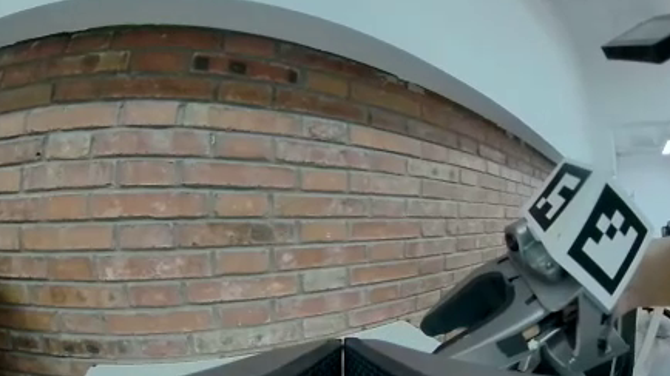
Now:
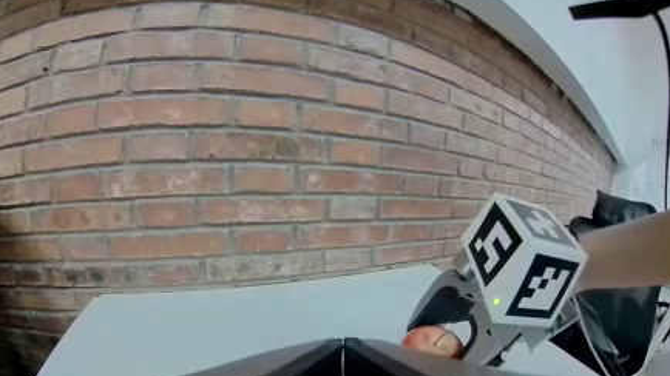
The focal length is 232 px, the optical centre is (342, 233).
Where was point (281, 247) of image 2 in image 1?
[261, 320]
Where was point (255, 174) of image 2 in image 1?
[234, 258]
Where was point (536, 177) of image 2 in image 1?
[500, 222]
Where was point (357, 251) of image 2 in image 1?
[332, 317]
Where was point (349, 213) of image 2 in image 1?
[321, 284]
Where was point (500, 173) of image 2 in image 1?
[463, 226]
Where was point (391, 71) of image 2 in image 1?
[351, 154]
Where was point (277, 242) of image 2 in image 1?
[256, 316]
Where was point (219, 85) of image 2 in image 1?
[199, 181]
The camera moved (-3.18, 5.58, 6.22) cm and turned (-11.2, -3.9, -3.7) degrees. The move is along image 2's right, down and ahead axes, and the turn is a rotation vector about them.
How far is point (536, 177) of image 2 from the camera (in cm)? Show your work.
Same point in image 1: (500, 222)
Lens distortion: too large to triangulate
Depth ≈ 78.5 cm
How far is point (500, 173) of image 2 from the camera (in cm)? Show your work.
Same point in image 1: (463, 226)
Lens distortion: too large to triangulate
Depth ≈ 67.1 cm
